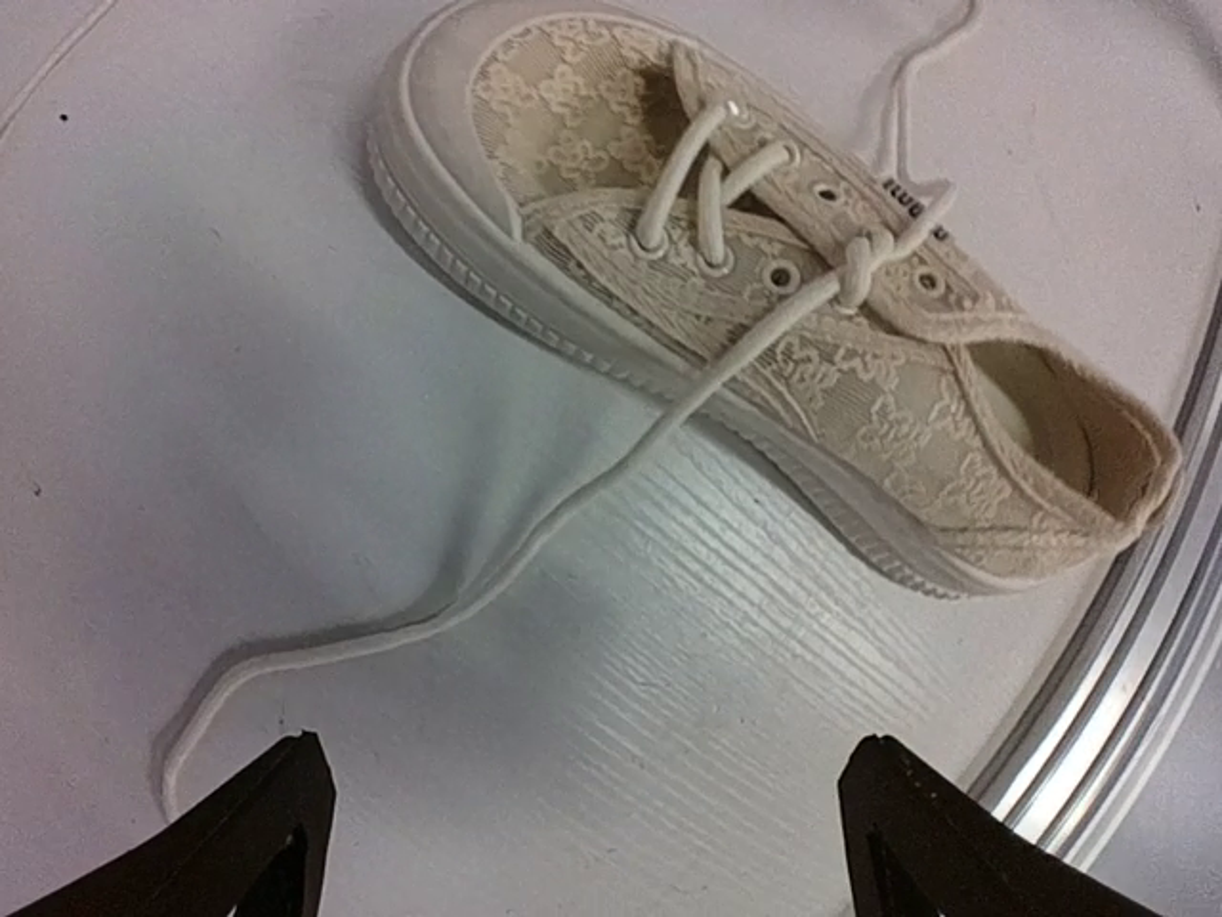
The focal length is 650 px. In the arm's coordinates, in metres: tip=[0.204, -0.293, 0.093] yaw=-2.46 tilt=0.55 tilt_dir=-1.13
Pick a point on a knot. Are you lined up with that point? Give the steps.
Knot: at (871, 249)
Spot straight below the gripper: (553, 649)
Offset right in the image ≈ 0.065 m
Offset up in the image ≈ 0.098 m
Image right, in the arm's axes = (cos(yaw), sin(yaw)) = (cos(-2.46), sin(-2.46)) = (-0.777, -0.630)
Image up, in the arm's axes = (-sin(yaw), cos(yaw)) = (0.630, -0.777)
Move = offset right × image right + offset up × image up = 0.065 × (-0.777, -0.630) + 0.098 × (0.630, -0.777) = (0.011, -0.117) m
Target = tip + move = (0.204, -0.293) + (0.011, -0.117) = (0.215, -0.410) m
Distance to move = √(0.011² + (-0.117)²) = 0.118 m
Lined up (within 0.02 m)? 0.118 ≥ 0.02, so no
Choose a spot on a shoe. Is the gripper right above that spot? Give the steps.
Shoe: at (617, 191)
Spot straight below the gripper: (553, 649)
Offset right in the image ≈ 0.011 m
Offset up in the image ≈ 0.113 m
Image right, in the arm's axes = (cos(yaw), sin(yaw)) = (cos(-2.46), sin(-2.46)) = (-0.777, -0.630)
Image up, in the arm's axes = (-sin(yaw), cos(yaw)) = (0.630, -0.777)
Move = offset right × image right + offset up × image up = 0.011 × (-0.777, -0.630) + 0.113 × (0.630, -0.777) = (0.063, -0.095) m
Target = tip + move = (0.204, -0.293) + (0.063, -0.095) = (0.267, -0.388) m
Distance to move = √(0.063² + (-0.095)²) = 0.114 m
Lined up (within 0.02 m)? 0.114 ≥ 0.02, so no
